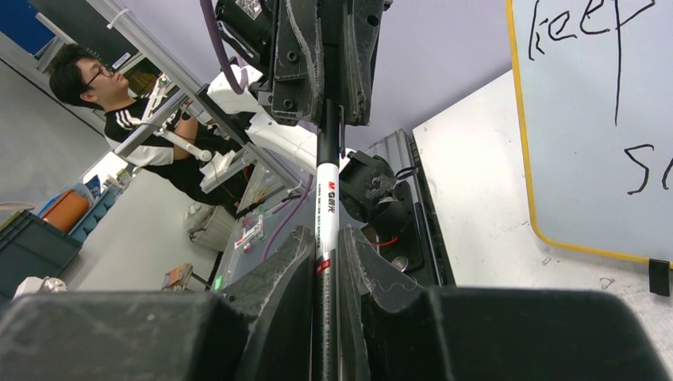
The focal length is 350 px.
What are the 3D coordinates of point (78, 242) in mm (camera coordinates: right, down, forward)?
(-1651, 341, 2205)

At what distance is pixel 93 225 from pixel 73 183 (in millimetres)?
505

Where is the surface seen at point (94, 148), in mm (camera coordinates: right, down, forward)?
(-2082, -357, 2969)

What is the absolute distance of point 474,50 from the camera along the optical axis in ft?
2.21

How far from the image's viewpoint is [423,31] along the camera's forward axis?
658 millimetres

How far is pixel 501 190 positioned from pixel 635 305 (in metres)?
0.21

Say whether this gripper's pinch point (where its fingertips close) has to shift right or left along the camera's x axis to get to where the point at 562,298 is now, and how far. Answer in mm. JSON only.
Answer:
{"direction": "right", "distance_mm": 25}

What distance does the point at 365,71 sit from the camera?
0.586 feet

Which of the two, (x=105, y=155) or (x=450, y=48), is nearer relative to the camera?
(x=450, y=48)

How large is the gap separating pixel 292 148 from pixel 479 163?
30.4cm

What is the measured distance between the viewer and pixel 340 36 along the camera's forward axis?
0.652ft

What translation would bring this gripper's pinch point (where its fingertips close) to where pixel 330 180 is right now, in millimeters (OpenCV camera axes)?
(1, -22, 8)

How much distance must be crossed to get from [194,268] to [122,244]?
0.58 metres

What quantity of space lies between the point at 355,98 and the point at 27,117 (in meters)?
3.52

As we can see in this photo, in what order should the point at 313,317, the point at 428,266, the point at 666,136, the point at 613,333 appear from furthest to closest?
the point at 428,266 > the point at 666,136 > the point at 313,317 > the point at 613,333

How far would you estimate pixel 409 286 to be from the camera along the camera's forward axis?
0.08m

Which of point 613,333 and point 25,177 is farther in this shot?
point 25,177

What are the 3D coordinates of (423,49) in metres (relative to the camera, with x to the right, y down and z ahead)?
(0.177, -0.278, 0.680)

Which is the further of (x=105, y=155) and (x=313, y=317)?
(x=105, y=155)

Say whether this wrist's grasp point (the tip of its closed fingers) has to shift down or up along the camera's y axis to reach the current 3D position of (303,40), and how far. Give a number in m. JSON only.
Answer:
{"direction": "up", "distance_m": 0.097}

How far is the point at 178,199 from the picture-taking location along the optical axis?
124.13 inches

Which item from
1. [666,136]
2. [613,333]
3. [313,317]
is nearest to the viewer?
[613,333]

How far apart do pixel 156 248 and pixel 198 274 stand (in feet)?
1.27

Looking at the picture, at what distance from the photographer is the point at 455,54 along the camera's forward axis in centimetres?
68.1

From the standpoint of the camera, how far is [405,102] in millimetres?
751

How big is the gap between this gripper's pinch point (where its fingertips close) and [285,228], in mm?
706

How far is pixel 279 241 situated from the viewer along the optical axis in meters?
0.82
